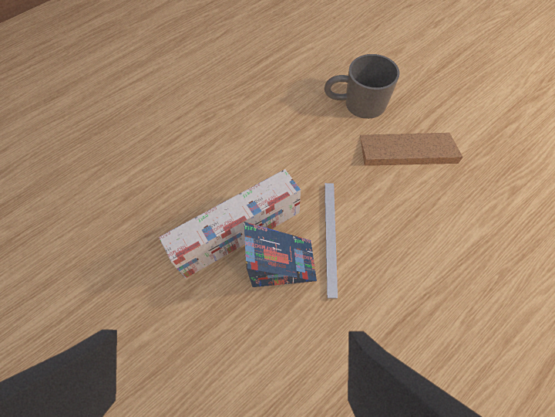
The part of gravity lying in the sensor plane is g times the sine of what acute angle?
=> 28 degrees
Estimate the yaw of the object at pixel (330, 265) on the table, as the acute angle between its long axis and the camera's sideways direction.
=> 88 degrees
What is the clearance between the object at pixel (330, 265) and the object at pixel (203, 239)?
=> 3.4 cm
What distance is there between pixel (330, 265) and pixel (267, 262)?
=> 8.7 cm
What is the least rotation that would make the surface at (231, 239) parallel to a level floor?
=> 90 degrees
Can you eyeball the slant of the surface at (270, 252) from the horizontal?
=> 42 degrees
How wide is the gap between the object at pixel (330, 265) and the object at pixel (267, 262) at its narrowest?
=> 1.2 cm
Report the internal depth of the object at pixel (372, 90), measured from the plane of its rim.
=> 5.4 cm
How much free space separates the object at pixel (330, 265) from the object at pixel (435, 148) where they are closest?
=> 5.6 cm
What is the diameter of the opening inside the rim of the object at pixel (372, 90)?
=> 6.4 cm
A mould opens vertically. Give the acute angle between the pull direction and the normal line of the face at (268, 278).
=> 90 degrees
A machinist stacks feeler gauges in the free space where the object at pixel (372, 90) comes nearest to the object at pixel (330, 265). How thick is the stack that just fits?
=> 12.9 cm
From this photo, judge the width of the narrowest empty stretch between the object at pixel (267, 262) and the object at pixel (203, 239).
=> 0.5 cm
